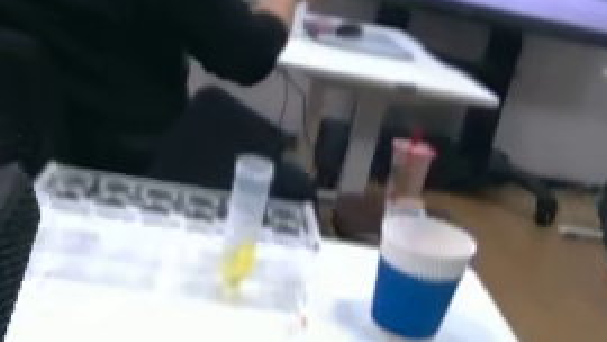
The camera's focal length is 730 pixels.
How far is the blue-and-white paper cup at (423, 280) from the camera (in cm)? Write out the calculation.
Actual span ≈ 10.0 cm
Endpoints: (415, 338), (432, 220)
Apparent span = √((432 − 415)² + (338 − 220)²) = 119 px
Depth = focal length × actual span / apparent span = 730 × 10.0 / 119 = 61.3 cm
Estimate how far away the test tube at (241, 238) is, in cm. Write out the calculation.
Actual span ≈ 11.3 cm
Endpoints: (232, 289), (257, 159)
Apparent span = √((257 − 232)² + (289 − 159)²) = 132 px
Depth = focal length × actual span / apparent span = 730 × 11.3 / 132 = 62.5 cm
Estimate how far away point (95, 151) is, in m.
1.20
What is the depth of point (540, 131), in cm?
359.0
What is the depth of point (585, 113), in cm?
356.6
